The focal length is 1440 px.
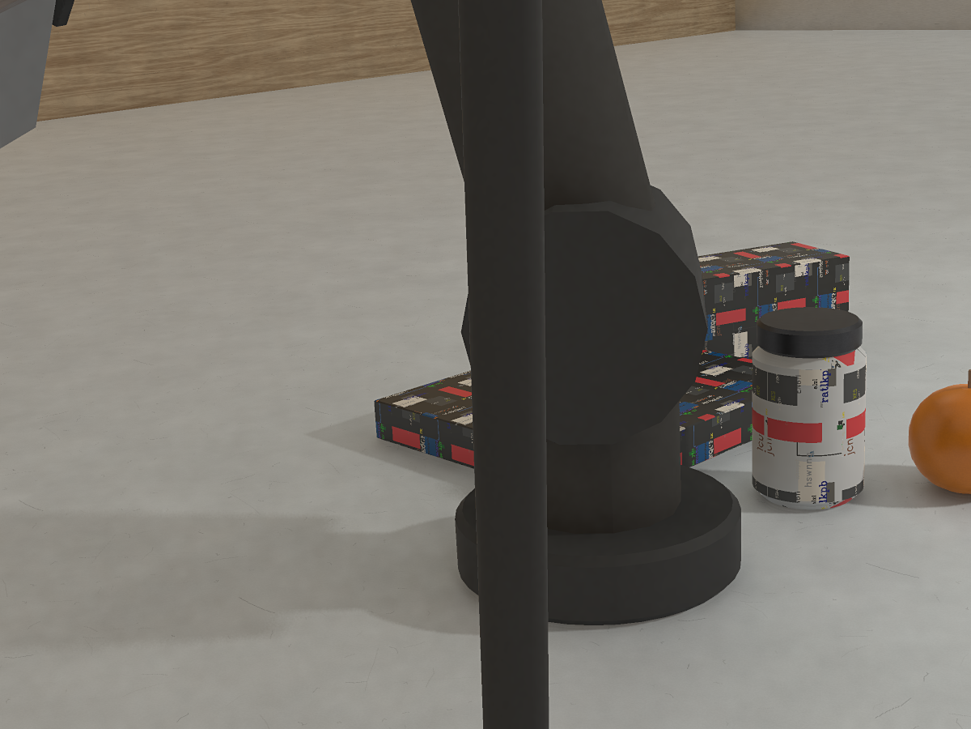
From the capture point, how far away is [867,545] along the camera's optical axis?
0.745 m

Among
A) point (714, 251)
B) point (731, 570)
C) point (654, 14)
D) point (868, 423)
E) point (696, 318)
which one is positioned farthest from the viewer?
point (654, 14)

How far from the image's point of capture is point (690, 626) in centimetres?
66.8

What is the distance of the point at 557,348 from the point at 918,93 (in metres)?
2.317

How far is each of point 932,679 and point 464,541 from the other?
22.7 cm

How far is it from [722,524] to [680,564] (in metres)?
0.037

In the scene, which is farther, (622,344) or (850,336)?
(850,336)

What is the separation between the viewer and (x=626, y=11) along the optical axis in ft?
14.835

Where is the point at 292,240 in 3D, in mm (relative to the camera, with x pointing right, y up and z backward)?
(-220, 140, -1644)

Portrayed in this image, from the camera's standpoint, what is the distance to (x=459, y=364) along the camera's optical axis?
1115 mm

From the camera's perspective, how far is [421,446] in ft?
3.017

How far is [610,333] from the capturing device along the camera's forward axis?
0.643 metres

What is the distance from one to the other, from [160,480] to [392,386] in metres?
0.222

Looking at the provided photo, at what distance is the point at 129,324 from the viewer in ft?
4.257

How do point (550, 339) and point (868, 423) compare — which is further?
point (868, 423)

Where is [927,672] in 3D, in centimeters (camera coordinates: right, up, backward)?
(18.8, -13.1, -61.5)

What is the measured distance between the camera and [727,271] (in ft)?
3.405
